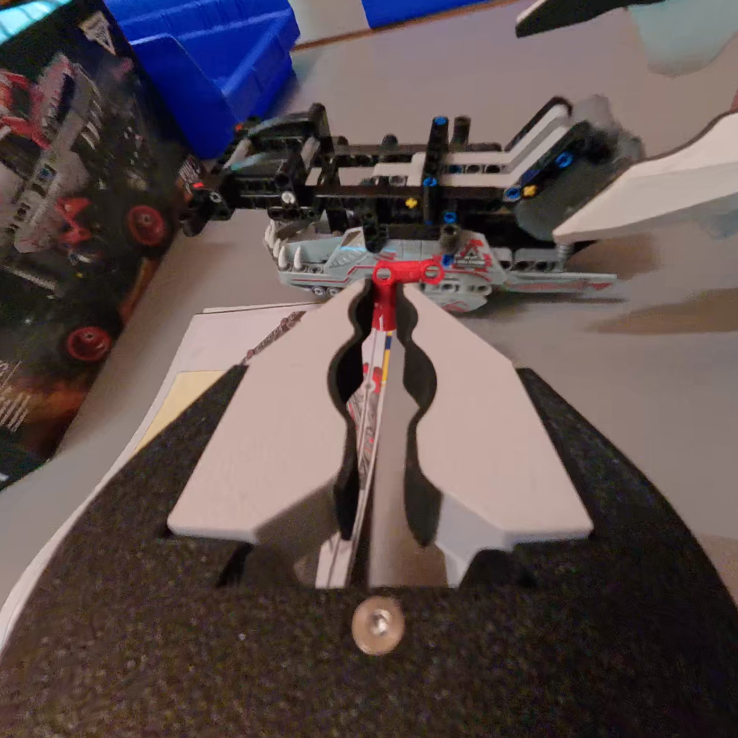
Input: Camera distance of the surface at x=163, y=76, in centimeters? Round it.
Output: around 32 centimeters
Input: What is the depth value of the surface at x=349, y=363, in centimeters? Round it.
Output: around 10 centimeters
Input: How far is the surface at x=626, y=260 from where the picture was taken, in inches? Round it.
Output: around 8 inches
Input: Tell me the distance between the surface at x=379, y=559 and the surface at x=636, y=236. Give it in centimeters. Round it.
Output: around 20 centimeters
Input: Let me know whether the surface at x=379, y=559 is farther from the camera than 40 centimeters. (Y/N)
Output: N
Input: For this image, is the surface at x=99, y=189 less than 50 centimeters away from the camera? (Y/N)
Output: Y
